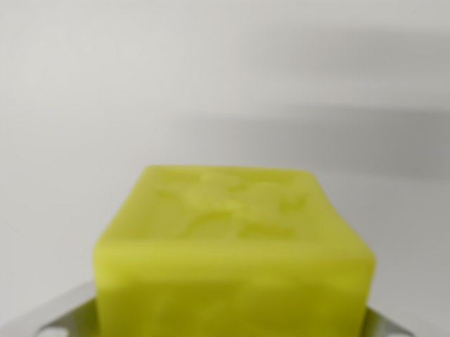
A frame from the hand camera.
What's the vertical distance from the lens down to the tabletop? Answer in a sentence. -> It's 308 mm up.
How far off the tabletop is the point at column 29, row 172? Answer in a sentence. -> Its height is 0 mm.
